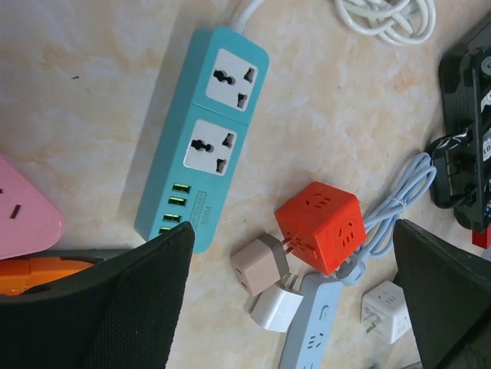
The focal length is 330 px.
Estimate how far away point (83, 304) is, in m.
0.068
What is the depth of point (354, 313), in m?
0.477
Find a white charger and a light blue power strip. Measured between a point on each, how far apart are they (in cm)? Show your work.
White charger: at (279, 300), depth ≈ 32.8 cm
Light blue power strip: at (216, 95), depth ≈ 22.6 cm
Offset in the image plane ≈ 17.9 cm
Depth offset = 32.8 − 22.6 = 10.2 cm
Total distance = √(offset in the image plane² + depth offset²) = √(17.9² + 10.2²) = 20.6 cm
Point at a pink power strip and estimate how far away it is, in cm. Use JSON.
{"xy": [13, 219], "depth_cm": 17.0}
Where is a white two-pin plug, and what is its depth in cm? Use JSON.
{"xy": [383, 311], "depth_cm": 44.8}
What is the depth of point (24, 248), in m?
0.175
